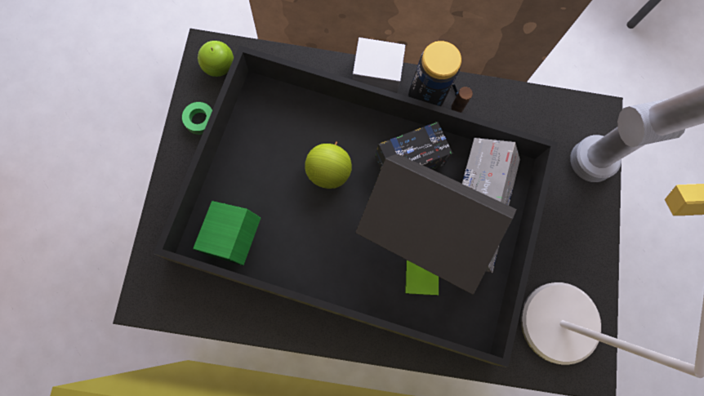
Q: Relative to the camera, is the box at pixel x=227, y=233 farther off than the spot at pixel x=52, y=269?
A: no
Q: Can you measure the box at pixel x=227, y=233 to the spot at pixel x=52, y=269 in centimeters?
A: approximately 94 centimetres
Q: For the log: distance between the tile at pixel x=421, y=280 and the spot at pixel x=11, y=239 in centimeters?
A: approximately 128 centimetres
Q: please estimate depth for the spot at pixel x=11, y=239
(in centimeters)
A: approximately 154 centimetres
Q: Please report the distance between the lens and the jar at pixel x=435, y=73. (in centimeters)
A: approximately 88 centimetres
Q: Find which of the spot at pixel x=577, y=158 and the spot at pixel x=699, y=242 lies farther from the camera.
A: the spot at pixel x=699, y=242
